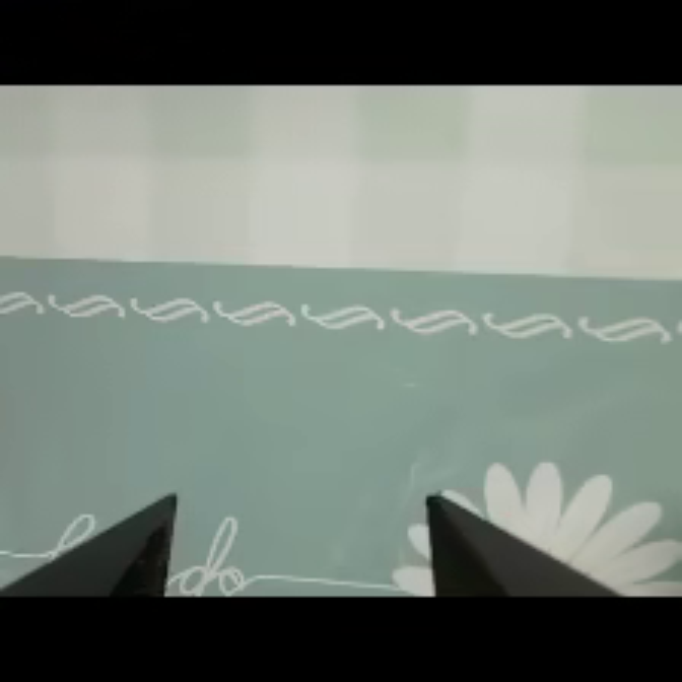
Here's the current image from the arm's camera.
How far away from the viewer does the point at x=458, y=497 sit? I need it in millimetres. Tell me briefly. The point at x=458, y=497 is at a depth of 300 mm.
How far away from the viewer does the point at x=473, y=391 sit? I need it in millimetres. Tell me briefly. The point at x=473, y=391 is at a depth of 286 mm.
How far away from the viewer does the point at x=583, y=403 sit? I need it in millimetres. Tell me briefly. The point at x=583, y=403 is at a depth of 281 mm.
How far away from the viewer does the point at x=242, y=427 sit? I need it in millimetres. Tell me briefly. The point at x=242, y=427 is at a depth of 304 mm.
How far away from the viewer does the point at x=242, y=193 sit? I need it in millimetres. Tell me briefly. The point at x=242, y=193 is at a depth of 275 mm.
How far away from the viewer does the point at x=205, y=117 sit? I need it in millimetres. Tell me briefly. The point at x=205, y=117 is at a depth of 269 mm.
